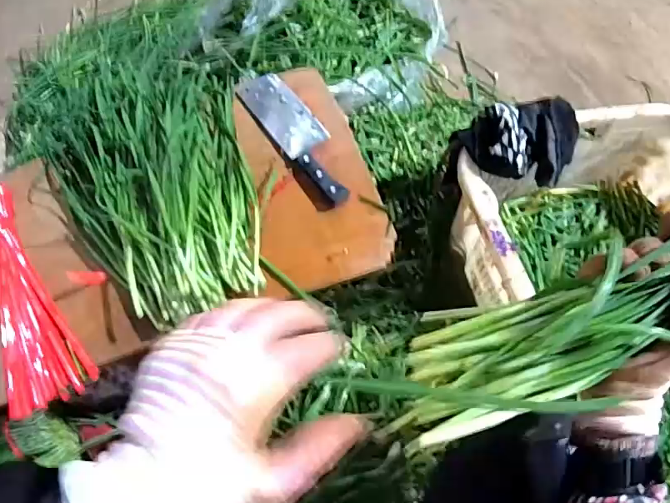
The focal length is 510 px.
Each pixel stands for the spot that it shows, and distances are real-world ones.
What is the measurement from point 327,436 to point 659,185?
82.8 cm

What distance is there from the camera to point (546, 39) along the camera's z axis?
124.7 centimetres

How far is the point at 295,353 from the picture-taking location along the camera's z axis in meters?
0.247

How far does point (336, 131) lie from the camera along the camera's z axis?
70.7cm

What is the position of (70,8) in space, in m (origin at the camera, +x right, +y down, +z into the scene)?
(-0.831, -0.739, 1.271)

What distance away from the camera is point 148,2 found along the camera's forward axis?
1256mm

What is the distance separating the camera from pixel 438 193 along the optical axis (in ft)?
2.794

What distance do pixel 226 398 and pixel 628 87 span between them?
1.363 m

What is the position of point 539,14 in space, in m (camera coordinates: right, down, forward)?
(0.554, -0.717, 1.303)

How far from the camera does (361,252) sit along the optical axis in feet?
2.083

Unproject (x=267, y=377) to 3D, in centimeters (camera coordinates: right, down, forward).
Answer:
(-3.2, 5.6, 22.8)

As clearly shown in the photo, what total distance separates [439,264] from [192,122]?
466 millimetres

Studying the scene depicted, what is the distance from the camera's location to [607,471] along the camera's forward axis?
29.5 centimetres

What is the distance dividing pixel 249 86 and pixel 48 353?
47.0cm

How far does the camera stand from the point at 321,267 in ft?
2.085

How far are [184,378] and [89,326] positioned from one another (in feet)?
1.413

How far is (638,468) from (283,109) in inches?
24.87

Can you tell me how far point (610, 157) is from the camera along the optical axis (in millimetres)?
770
